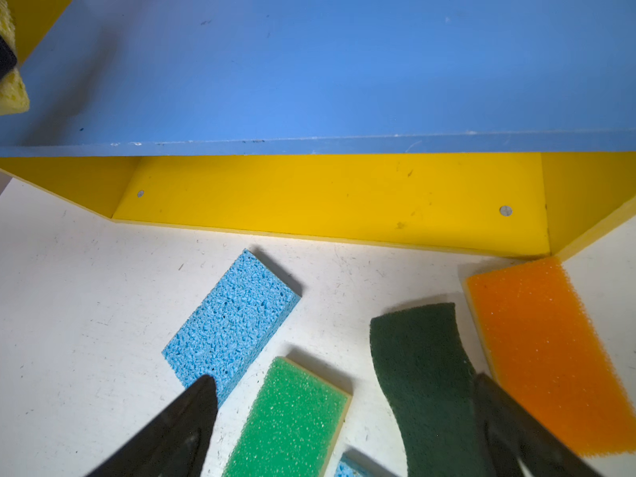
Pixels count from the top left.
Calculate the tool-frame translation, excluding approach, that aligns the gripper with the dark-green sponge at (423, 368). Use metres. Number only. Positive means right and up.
(0.058, -0.078)
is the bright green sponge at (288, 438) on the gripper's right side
Nope.
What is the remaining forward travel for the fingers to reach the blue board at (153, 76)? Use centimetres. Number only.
16.3
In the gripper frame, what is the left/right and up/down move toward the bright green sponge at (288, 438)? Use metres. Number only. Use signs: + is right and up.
(-0.040, -0.129)
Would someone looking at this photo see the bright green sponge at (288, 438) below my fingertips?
Yep.
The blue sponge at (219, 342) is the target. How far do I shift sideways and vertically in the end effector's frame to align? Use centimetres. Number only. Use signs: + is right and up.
(-11.2, -10.6)
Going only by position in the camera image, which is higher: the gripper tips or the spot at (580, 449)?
The gripper tips.
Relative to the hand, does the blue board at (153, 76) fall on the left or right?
left
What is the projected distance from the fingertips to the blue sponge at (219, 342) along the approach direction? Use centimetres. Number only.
11.7
